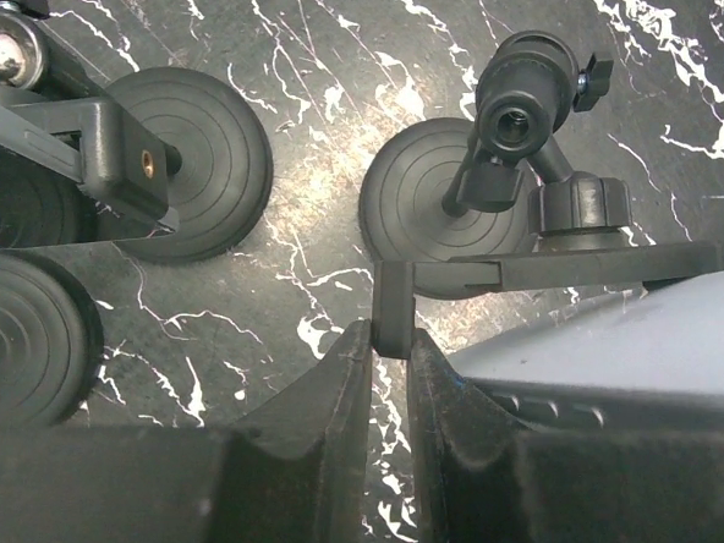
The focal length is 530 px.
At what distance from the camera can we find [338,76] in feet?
1.087

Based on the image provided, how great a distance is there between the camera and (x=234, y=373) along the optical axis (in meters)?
0.328

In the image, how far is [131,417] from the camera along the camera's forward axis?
32.4 centimetres

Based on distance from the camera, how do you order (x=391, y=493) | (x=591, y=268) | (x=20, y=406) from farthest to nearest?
(x=391, y=493)
(x=20, y=406)
(x=591, y=268)

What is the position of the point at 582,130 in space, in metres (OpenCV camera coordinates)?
(0.147, -0.094, 0.345)

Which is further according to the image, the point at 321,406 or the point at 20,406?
the point at 20,406

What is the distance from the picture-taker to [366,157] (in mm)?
334

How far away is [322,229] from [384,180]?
49 mm

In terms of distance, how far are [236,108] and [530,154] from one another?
0.712 feet

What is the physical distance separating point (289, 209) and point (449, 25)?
0.157m

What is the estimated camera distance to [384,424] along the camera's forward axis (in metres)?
0.336

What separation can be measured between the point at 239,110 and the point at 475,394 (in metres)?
0.263

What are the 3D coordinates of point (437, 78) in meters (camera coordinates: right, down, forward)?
(0.048, -0.123, 0.336)

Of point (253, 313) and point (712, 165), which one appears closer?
point (253, 313)

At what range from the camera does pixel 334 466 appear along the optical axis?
0.208 ft

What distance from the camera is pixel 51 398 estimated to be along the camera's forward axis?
0.999 ft

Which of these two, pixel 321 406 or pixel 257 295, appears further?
pixel 257 295

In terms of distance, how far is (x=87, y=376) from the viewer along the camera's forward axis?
313 mm

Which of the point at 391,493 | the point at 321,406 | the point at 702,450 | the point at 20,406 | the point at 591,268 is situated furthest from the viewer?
the point at 391,493

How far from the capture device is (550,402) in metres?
0.083

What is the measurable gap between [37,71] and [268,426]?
128 millimetres

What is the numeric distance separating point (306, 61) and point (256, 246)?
4.64 inches

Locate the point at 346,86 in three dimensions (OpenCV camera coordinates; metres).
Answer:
(-0.009, -0.115, 0.332)
